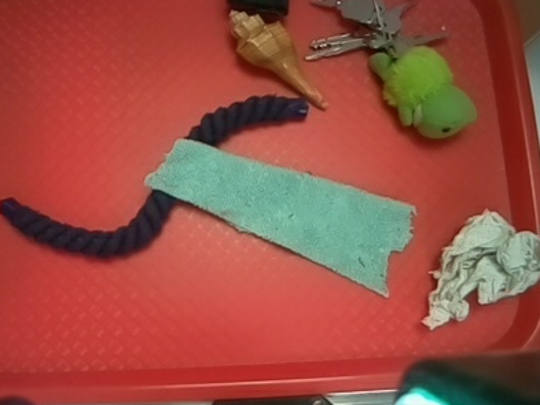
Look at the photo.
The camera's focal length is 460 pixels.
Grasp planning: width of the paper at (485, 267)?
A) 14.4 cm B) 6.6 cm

B

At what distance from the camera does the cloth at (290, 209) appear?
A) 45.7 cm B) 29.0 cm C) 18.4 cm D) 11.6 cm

B

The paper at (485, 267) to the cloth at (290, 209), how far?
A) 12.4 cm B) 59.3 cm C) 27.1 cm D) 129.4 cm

A

